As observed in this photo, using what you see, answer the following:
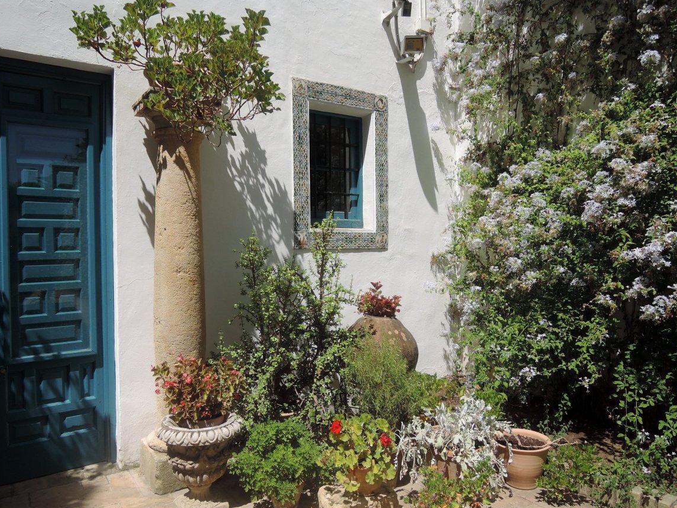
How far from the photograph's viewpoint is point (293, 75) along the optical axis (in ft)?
15.8

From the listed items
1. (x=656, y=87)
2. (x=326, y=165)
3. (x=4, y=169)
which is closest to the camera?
(x=4, y=169)

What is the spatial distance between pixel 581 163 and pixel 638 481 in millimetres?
2590

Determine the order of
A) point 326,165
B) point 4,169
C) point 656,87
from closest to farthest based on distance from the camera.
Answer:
point 4,169 → point 656,87 → point 326,165

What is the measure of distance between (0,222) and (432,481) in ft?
11.5

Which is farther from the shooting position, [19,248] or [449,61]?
[449,61]

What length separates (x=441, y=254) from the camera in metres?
5.85

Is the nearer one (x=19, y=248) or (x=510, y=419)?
(x=19, y=248)

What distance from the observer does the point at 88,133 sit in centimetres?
398

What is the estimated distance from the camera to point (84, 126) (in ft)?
13.0

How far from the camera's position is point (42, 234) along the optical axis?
3.81 metres

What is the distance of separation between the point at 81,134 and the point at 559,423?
16.5 ft

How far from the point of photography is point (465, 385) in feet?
16.5

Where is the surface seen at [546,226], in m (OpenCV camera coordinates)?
(1.88, -0.25, 4.53)

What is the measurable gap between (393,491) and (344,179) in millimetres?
3273

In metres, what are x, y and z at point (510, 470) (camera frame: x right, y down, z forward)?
(1.38, 1.74, 4.00)

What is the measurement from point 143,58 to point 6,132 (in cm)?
115

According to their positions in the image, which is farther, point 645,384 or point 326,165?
point 326,165

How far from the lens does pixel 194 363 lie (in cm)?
355

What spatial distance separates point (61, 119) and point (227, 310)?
2007mm

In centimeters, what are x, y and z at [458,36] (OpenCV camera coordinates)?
(142, -259, 594)

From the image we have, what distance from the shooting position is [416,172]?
18.9 ft

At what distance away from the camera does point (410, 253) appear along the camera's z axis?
568cm
